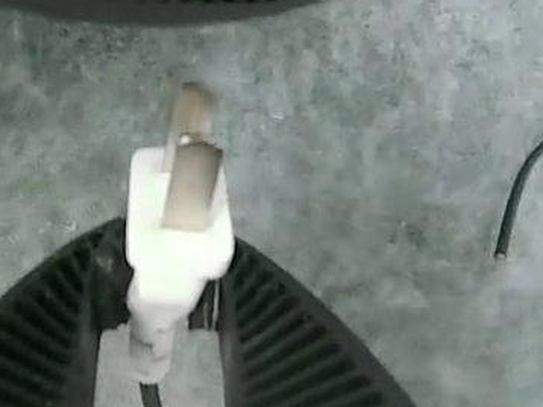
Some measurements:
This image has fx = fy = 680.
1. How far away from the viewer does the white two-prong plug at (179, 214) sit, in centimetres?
Close to 11.1 centimetres.
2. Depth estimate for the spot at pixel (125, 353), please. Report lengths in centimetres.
That's 22.5 centimetres.
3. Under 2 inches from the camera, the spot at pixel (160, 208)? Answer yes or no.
No
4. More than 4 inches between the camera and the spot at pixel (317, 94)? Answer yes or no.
Yes
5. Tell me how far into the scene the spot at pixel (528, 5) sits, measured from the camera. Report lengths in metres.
Close to 0.253 metres.
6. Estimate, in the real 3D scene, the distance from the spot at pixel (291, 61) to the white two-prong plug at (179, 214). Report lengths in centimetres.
Best guess: 13.3 centimetres.
